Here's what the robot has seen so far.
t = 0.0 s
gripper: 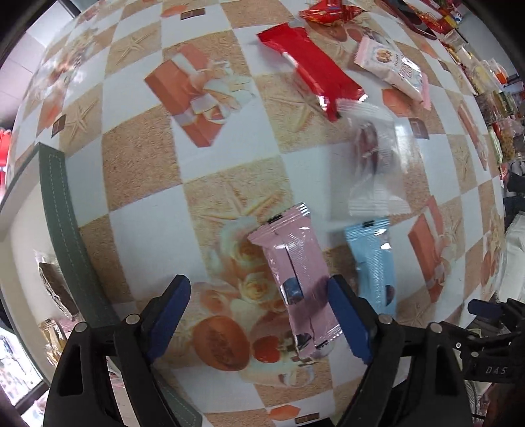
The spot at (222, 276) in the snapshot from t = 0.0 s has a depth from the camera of 11.9 cm.
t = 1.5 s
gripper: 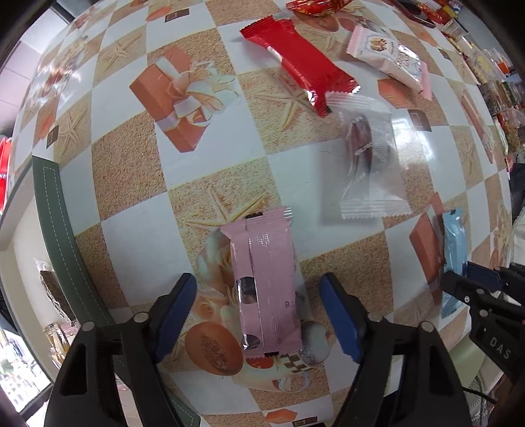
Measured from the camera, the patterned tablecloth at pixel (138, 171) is 11.1 cm away.
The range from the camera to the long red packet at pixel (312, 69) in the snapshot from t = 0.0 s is 10.2 cm.
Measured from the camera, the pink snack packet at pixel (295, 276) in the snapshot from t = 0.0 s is 10.8 cm away.
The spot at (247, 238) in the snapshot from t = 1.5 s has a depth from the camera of 10.8 cm.
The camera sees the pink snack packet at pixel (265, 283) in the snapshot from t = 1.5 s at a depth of 10.5 cm.
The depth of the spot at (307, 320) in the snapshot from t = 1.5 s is 11.7 cm.
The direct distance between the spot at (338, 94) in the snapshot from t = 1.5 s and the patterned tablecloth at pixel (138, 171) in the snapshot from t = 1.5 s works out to 13.4 cm.
